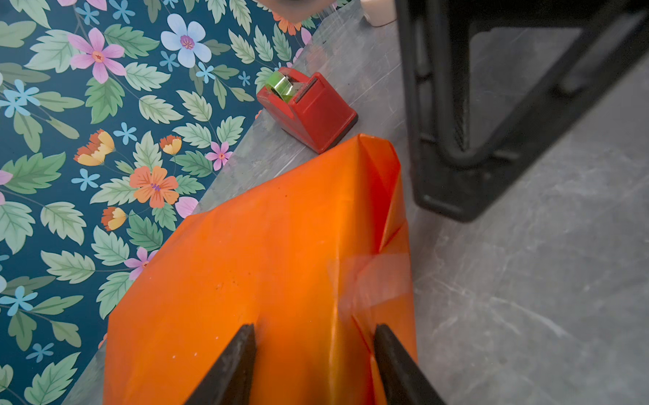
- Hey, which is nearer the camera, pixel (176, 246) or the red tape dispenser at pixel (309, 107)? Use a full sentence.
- Between pixel (176, 246) and the red tape dispenser at pixel (309, 107), the lens is nearest to pixel (176, 246).
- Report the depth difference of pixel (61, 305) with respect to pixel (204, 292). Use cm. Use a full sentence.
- The difference in camera distance, pixel (61, 305) minus pixel (204, 292), is 25 centimeters.
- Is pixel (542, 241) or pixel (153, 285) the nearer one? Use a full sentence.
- In this photo, of pixel (542, 241) and pixel (153, 285), the one closer to the camera is pixel (542, 241).
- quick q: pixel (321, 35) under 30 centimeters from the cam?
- No.
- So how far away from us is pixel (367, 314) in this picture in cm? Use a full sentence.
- The camera sees pixel (367, 314) at a depth of 9 centimeters.
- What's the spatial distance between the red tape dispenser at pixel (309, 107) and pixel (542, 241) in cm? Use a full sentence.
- Going straight from the red tape dispenser at pixel (309, 107) to pixel (542, 241) covers 21 centimeters.
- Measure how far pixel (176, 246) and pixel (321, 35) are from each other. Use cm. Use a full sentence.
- A string stretched from pixel (176, 246) to pixel (321, 35) would measure 57 centimeters.
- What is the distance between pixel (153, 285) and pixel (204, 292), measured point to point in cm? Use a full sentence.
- A string stretched from pixel (153, 285) to pixel (204, 292) would measure 7 centimeters.
